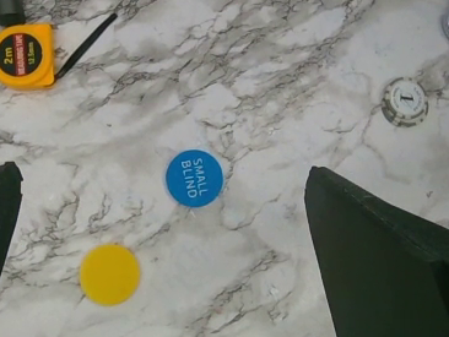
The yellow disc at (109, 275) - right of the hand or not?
No.

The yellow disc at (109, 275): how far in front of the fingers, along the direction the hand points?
0.076 m.

